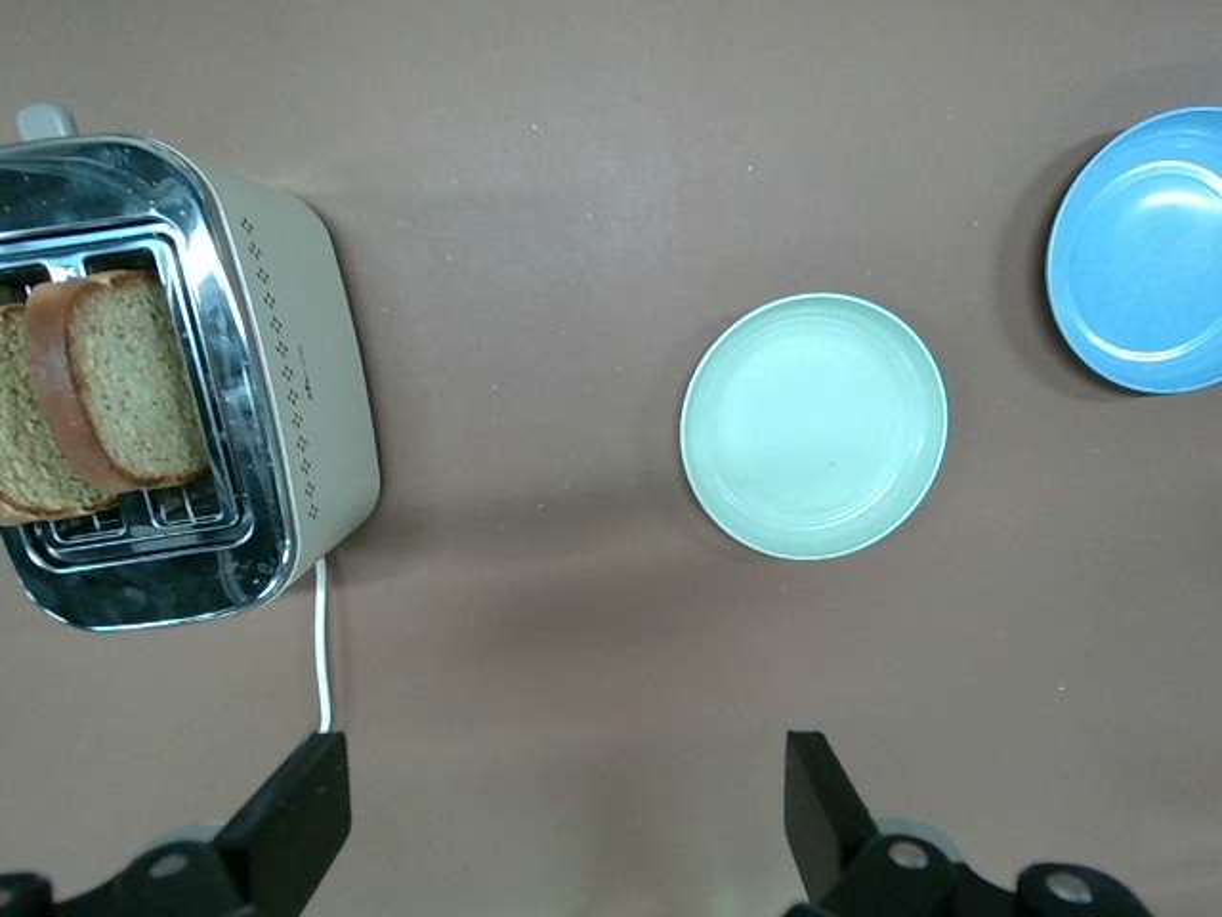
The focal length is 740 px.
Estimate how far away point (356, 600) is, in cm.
58.4
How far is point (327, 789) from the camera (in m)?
0.140
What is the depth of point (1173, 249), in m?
0.537
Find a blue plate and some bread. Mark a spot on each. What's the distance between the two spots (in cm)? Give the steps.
Blue plate: pixel (1140, 249), depth ~ 53.7 cm
Bread: pixel (117, 392), depth ~ 34.3 cm
Difference across the image ~ 63.0 cm
Depth difference = 53.7 - 34.3 = 19.4 cm
Distance = sqrt(difference across the image**2 + depth difference**2) = sqrt(63.0**2 + 19.4**2) = 65.9 cm
